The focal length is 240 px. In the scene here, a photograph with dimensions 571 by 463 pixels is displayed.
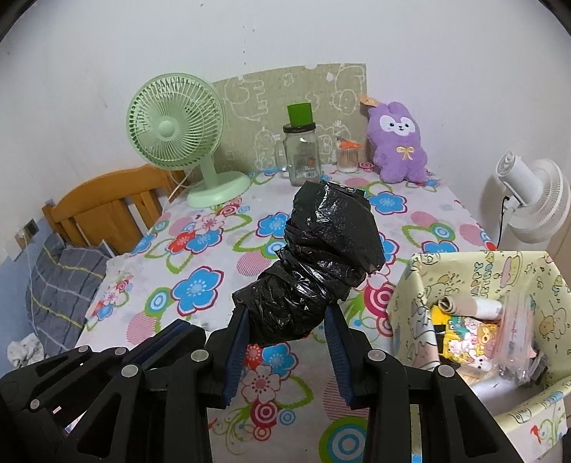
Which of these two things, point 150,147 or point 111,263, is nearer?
point 150,147

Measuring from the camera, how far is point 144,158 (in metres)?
0.443

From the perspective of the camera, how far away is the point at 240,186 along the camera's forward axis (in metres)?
0.569

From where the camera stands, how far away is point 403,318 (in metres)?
0.173

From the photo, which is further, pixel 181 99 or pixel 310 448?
pixel 181 99

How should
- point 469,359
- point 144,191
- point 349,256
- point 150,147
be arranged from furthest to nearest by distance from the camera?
point 144,191 > point 150,147 > point 469,359 > point 349,256

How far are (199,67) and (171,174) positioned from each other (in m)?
0.332

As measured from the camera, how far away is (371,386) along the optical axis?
0.062 meters

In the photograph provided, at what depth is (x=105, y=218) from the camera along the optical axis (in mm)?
771

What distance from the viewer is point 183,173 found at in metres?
0.691

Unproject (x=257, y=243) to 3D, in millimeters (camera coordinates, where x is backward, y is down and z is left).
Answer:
(-390, 20, 46)

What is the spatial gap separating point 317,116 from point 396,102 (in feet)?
0.726

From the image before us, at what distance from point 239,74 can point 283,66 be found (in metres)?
0.115

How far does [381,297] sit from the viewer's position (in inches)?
10.37

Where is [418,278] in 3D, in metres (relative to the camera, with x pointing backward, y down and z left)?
(-0.157, 0.034, -0.101)

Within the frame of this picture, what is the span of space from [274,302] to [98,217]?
1025mm

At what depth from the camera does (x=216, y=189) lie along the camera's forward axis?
55.6 cm

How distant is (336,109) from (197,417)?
25.57 inches

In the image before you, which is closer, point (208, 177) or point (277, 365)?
point (277, 365)

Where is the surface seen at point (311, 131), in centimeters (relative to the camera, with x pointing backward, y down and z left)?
(-47.4, -21.5, -5.5)

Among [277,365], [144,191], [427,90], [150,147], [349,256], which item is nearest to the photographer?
[349,256]

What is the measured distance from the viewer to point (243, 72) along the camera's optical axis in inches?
20.12

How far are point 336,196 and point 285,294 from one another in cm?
5.5
